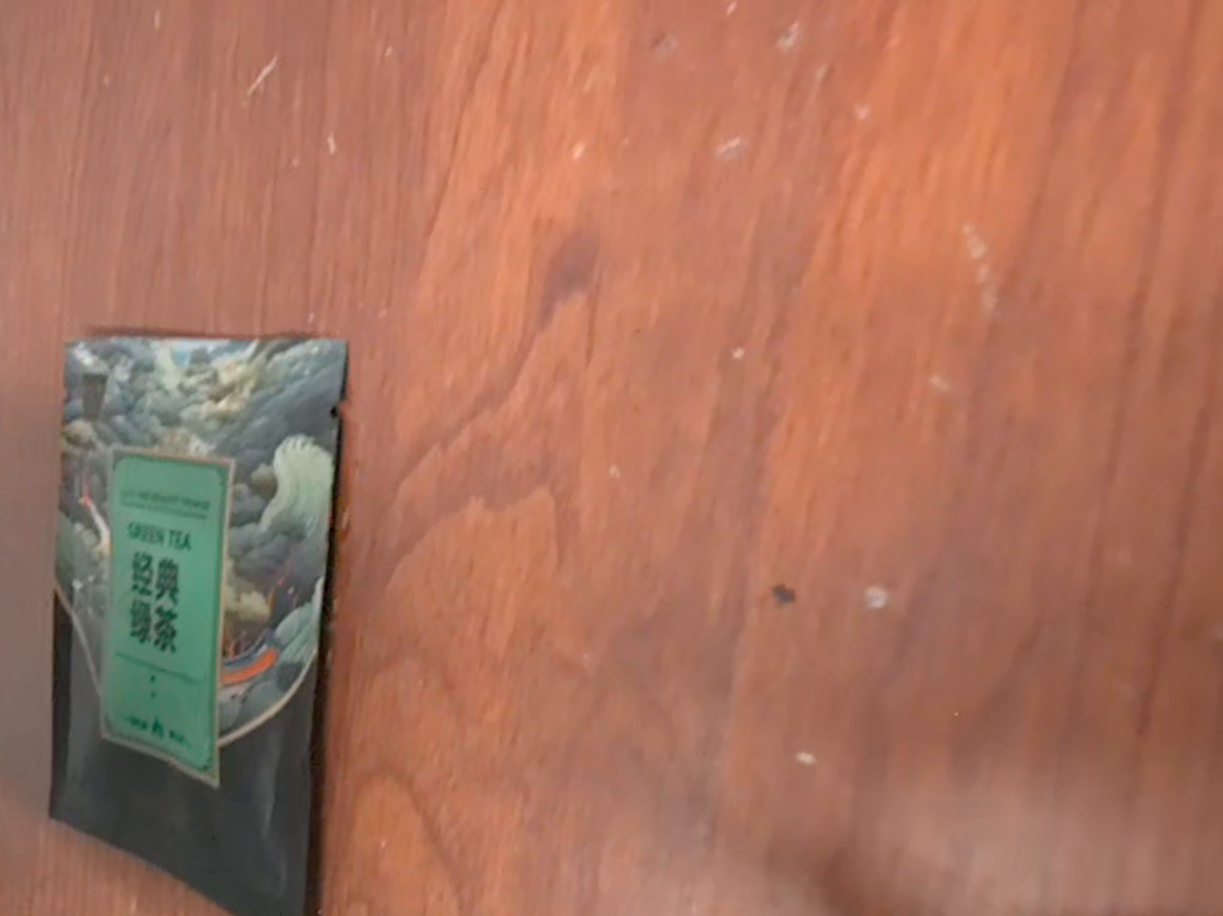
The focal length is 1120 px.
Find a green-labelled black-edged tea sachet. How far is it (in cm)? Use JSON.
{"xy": [198, 428], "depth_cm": 18.7}
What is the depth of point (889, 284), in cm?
11.1
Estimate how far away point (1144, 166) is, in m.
0.10
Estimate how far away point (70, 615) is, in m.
0.22
